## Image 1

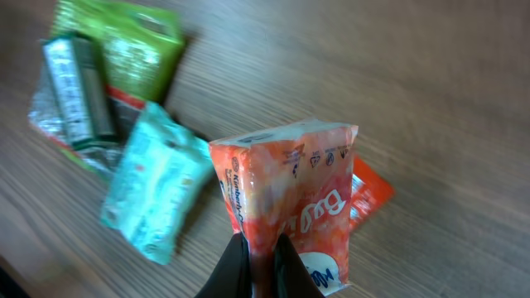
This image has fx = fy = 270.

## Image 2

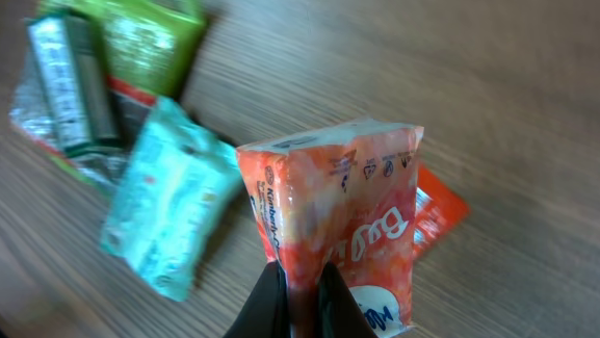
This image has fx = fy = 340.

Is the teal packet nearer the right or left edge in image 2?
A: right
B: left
B
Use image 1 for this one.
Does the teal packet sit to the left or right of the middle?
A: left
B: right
A
